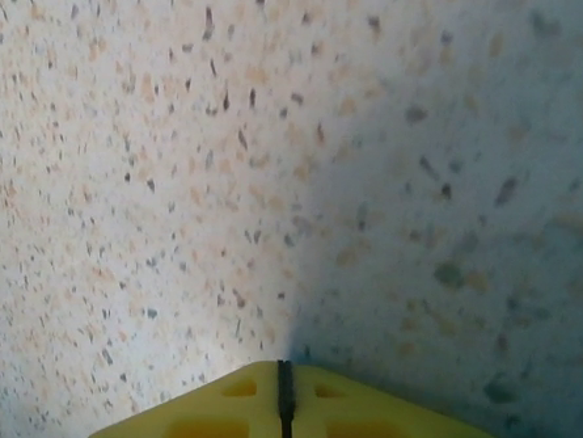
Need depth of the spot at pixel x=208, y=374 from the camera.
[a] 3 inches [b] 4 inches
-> b
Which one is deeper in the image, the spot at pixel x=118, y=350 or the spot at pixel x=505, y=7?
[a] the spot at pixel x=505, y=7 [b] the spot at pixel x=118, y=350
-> b
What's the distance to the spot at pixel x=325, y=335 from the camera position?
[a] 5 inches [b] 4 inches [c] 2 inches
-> b
